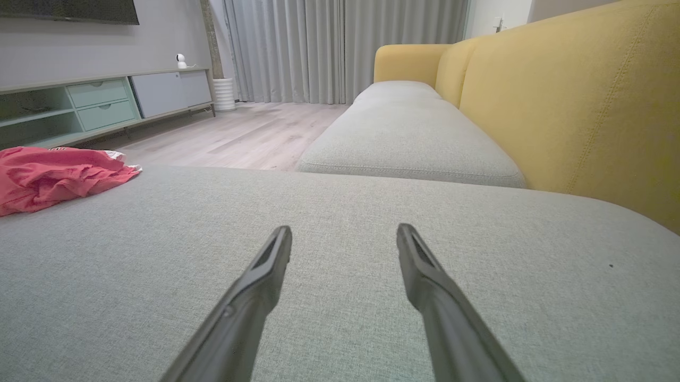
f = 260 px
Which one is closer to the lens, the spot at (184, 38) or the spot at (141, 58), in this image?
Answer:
spot at (141, 58)
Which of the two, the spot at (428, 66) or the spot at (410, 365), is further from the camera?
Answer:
spot at (428, 66)
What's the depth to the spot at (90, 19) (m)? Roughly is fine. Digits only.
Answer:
1.8
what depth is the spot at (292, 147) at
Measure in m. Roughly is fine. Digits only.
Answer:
1.9
